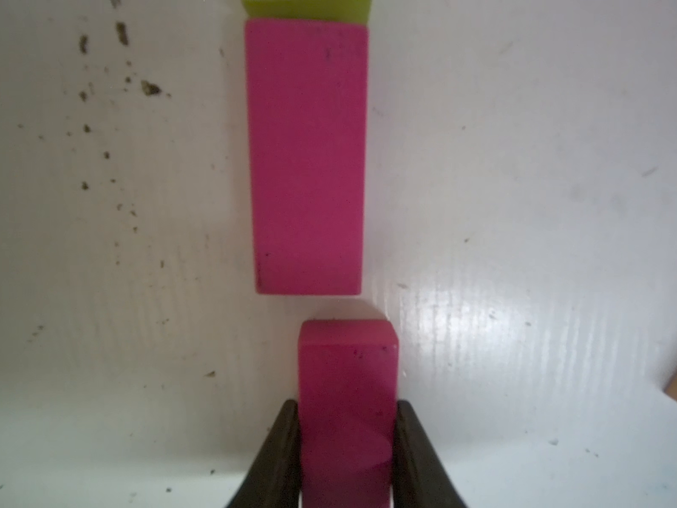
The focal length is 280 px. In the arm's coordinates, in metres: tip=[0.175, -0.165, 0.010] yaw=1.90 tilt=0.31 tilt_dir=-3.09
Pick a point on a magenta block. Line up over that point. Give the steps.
Magenta block: at (347, 366)
Where the gripper would land: (348, 414)
Error right in the picture ~ -0.001 m
Error up in the picture ~ 0.022 m
Picture right, in the arm's axes = (cos(yaw), sin(yaw)) = (cos(1.90), sin(1.90)) = (-0.323, 0.946)
Picture up, in the arm's axes = (-sin(yaw), cos(yaw)) = (-0.946, -0.323)
Move = error right * picture right + error up * picture up = -0.001 * (-0.323, 0.946) + 0.022 * (-0.946, -0.323) = (-0.020, -0.008) m
Goal = tip + move = (0.175, -0.165) + (-0.020, -0.008) = (0.155, -0.173) m
Length of the move = sqrt((-0.020)**2 + (-0.008)**2) = 0.022 m
Already lined up (within 0.02 m)? 0.022 >= 0.02, so no
